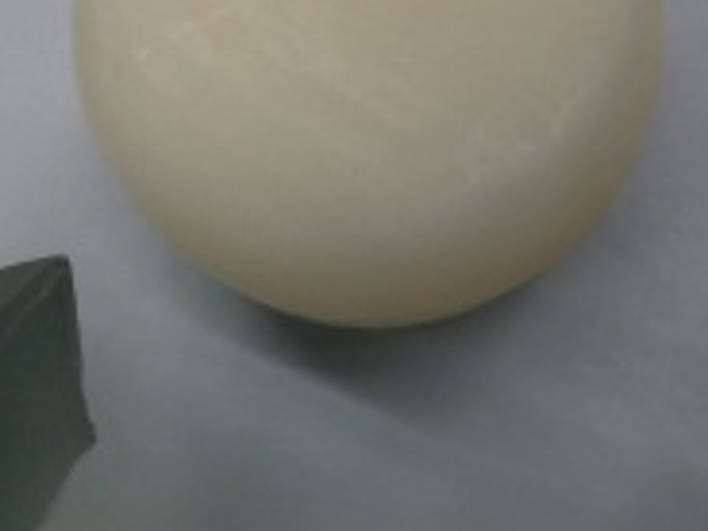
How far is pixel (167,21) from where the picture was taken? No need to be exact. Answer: The depth is 9cm.
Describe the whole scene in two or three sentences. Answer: A smooth, rounded, cream-coloured object sits on a plain grey surface, with its top cut off by the edge of the photo. It casts a soft shadow beneath it. A dark, angular piece, probably part of the gripper, pokes in at the lower left.
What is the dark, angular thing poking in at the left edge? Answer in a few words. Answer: Probably the gripper's finger
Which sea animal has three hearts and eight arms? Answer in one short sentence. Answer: The octopus has three hearts and eight arms.
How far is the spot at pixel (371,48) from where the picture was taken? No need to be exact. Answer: I'd say 8cm.
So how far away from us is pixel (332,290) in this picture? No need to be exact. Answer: Roughly 9cm from the viewpoint.
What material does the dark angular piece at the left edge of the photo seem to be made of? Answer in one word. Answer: Plastic
